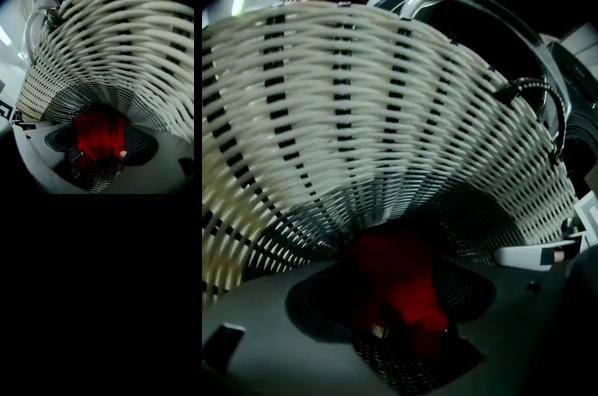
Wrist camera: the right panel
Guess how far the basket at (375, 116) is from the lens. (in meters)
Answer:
0.072 m
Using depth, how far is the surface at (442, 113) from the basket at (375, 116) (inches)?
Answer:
2.4 in
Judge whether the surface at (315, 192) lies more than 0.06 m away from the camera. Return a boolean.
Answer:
true
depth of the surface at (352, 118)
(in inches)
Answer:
2.6 in
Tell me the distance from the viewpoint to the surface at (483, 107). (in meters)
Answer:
0.084 m
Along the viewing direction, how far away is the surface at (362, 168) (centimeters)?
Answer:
9.9 cm
